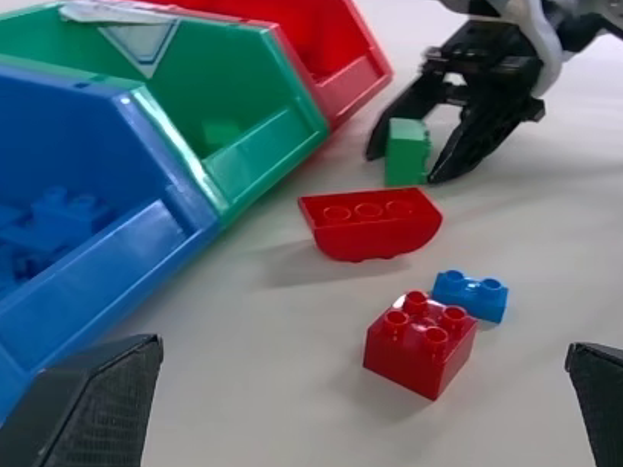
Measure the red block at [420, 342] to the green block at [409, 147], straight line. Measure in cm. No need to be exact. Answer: 17 cm.
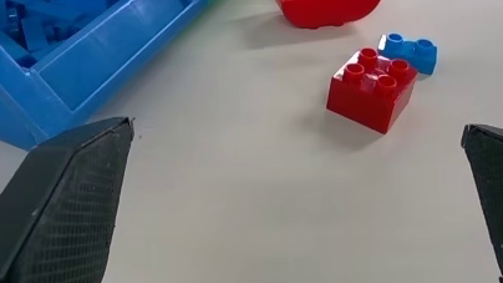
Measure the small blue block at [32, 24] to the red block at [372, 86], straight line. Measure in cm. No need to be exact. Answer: 18 cm.
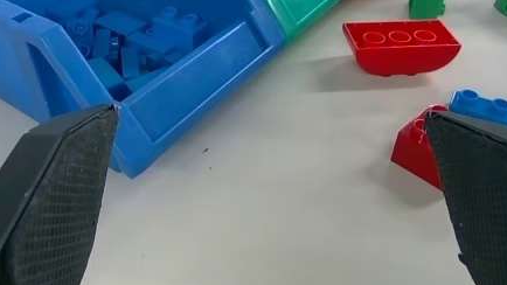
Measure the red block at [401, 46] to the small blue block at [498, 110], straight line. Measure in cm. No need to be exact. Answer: 7 cm.
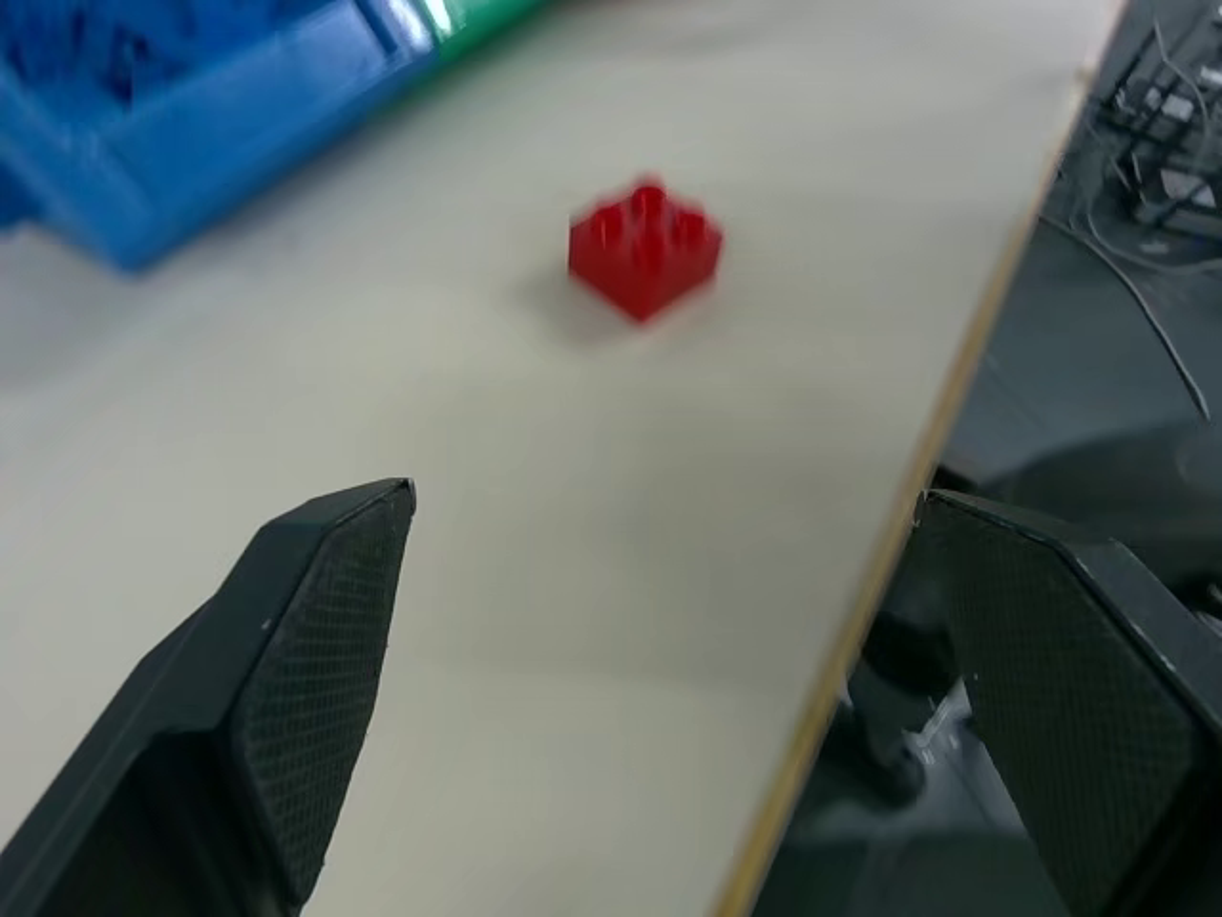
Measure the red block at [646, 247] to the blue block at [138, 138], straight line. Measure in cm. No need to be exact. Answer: 13 cm.
